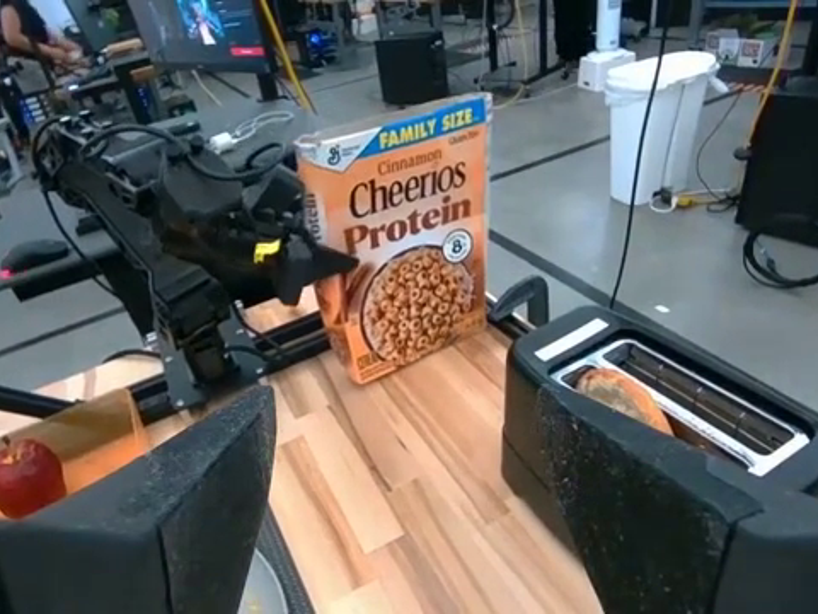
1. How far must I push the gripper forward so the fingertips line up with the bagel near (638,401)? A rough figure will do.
The bagel near (638,401) lies ahead of the gripper tips, along the gripper axis, by 10 inches.
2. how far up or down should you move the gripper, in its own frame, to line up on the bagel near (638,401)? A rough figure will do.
The up/down move of the end effector in its own frame that lines it up with the bagel near (638,401) is 6 inches down.
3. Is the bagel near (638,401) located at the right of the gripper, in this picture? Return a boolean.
True
